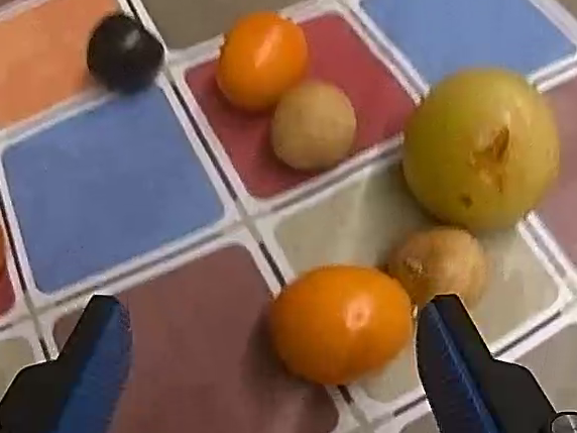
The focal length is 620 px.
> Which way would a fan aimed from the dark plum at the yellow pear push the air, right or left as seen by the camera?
Right.
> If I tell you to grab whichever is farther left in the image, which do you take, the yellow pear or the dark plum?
The dark plum.
